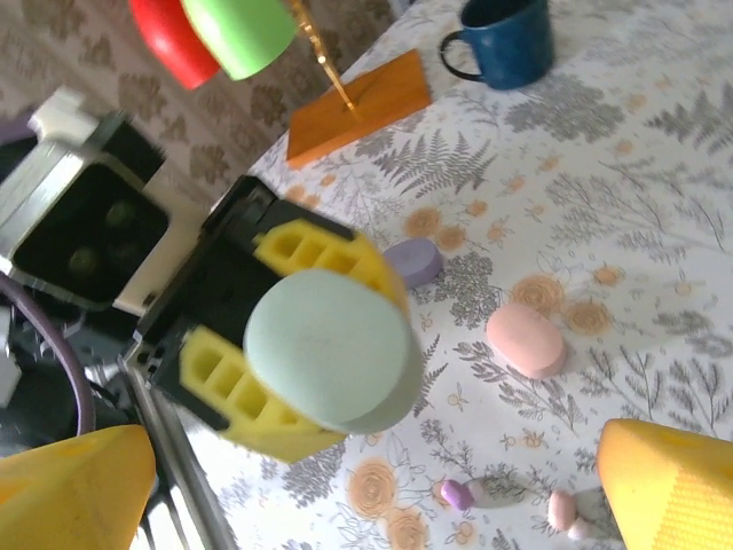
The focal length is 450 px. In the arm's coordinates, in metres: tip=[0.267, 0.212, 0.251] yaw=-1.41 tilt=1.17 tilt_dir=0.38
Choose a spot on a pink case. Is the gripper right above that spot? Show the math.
Pink case: pixel (525, 339)
Where the gripper would land: below the image
Offset right in the image ~ 0.016 m
Offset up in the image ~ 0.130 m
Image right, in the arm's axes = (cos(yaw), sin(yaw)) = (cos(-1.41), sin(-1.41)) = (0.160, -0.987)
Image up, in the arm's axes = (-sin(yaw), cos(yaw)) = (0.987, 0.160)
Move = offset right * image right + offset up * image up = 0.016 * (0.160, -0.987) + 0.130 * (0.987, 0.160) = (0.131, 0.005) m
Target = tip + move = (0.267, 0.212) + (0.131, 0.005) = (0.398, 0.217) m
Distance to move = sqrt(0.131**2 + 0.005**2) = 0.131 m
Lined up (within 0.02 m)? 0.131 >= 0.02, so no
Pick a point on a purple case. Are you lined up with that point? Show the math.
Purple case: pixel (412, 261)
Where the gripper would land: below the image
Offset right in the image ~ -0.061 m
Offset up in the image ~ 0.232 m
Image right, in the arm's axes = (cos(yaw), sin(yaw)) = (cos(-1.41), sin(-1.41)) = (0.160, -0.987)
Image up, in the arm's axes = (-sin(yaw), cos(yaw)) = (0.987, 0.160)
Move = offset right * image right + offset up * image up = -0.061 * (0.160, -0.987) + 0.232 * (0.987, 0.160) = (0.219, 0.097) m
Target = tip + move = (0.267, 0.212) + (0.219, 0.097) = (0.486, 0.309) m
Distance to move = sqrt(0.219**2 + 0.097**2) = 0.240 m
Lined up (within 0.02 m)? 0.240 >= 0.02, so no
